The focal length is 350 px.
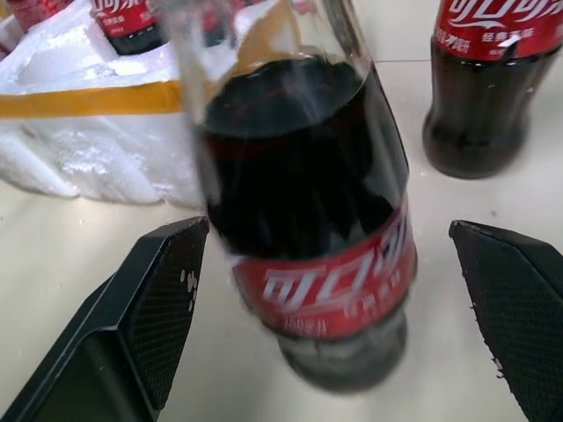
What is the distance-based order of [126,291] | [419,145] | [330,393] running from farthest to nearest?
[419,145] > [330,393] > [126,291]

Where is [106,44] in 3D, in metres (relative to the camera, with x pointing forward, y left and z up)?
(0.254, 0.127, 0.122)

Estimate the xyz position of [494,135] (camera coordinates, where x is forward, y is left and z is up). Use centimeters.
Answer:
(19.1, -12.0, 4.1)

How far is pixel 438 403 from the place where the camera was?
0.457ft

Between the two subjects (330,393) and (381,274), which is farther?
(330,393)

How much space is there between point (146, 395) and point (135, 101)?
135 mm

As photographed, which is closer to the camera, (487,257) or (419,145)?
(487,257)

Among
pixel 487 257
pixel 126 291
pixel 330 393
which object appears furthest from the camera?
pixel 330 393

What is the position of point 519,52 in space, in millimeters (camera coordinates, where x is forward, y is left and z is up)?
(153, -108, 70)

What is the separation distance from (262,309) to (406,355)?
92 mm

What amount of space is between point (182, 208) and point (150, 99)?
95mm

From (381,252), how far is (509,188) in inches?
6.23

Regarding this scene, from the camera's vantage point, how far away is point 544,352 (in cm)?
6.4

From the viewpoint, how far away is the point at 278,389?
156 millimetres

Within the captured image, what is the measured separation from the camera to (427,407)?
0.458ft

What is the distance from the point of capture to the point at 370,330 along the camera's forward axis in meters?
0.099

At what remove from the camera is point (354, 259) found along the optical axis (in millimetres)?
82

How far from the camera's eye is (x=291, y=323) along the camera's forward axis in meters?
0.094

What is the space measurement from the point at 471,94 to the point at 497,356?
0.460 ft

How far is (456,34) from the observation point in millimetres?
158

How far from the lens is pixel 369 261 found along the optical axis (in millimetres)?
85

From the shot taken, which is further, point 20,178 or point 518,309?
point 20,178

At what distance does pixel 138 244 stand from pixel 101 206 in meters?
0.217
